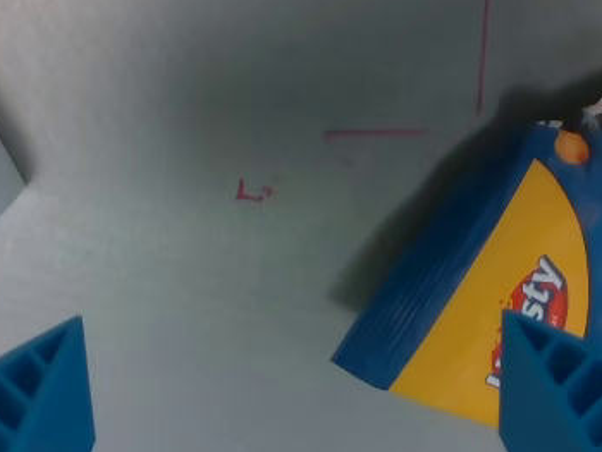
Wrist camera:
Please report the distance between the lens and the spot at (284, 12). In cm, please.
32.6cm

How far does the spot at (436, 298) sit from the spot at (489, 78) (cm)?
7.3cm

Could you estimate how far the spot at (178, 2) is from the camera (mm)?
323mm

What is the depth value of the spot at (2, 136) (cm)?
33.7cm

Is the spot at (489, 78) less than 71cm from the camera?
yep

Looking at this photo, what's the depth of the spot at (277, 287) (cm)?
35.8cm

